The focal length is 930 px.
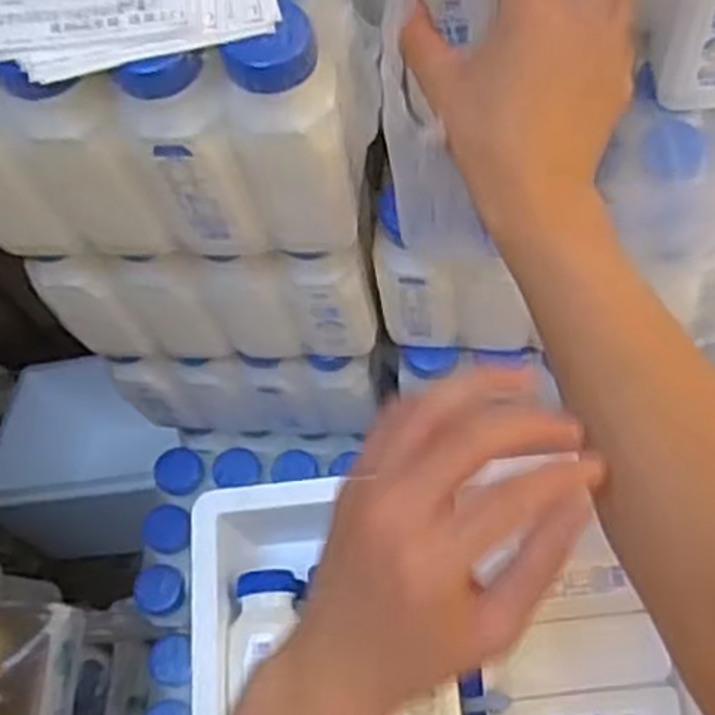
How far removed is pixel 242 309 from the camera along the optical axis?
60.8cm

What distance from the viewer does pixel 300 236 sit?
51.6 centimetres

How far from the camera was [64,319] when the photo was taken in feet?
2.055

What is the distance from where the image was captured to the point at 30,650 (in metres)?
0.670

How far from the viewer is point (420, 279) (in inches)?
21.94

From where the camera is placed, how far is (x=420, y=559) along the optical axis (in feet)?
1.104

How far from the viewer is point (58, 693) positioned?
2.246ft

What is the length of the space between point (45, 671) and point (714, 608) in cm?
49.6

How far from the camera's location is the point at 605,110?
17.04 inches

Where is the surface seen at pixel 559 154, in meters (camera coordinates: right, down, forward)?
(0.093, -0.092, 0.415)

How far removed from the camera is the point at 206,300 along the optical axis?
23.34 inches

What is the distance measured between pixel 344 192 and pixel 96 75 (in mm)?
131

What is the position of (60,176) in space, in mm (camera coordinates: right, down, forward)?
(-139, -87, 466)

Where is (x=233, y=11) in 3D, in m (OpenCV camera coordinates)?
(-0.050, -0.145, 0.398)
